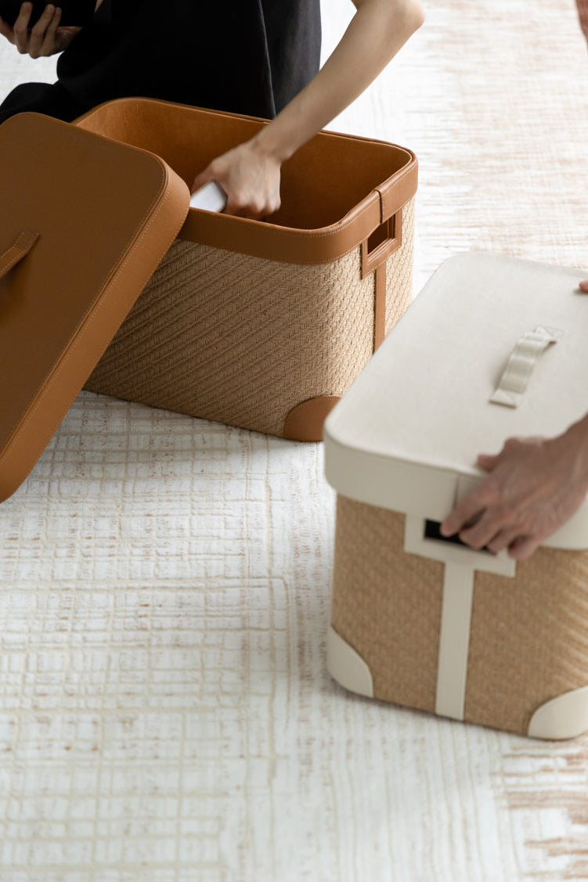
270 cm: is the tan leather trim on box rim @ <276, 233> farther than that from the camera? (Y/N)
N
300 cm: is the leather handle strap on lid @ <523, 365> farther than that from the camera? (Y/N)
N
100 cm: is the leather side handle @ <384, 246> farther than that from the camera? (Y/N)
Y
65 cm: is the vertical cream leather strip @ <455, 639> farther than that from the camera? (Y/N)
Y
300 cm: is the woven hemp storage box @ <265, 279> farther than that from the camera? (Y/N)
N
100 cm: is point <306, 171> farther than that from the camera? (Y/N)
Y
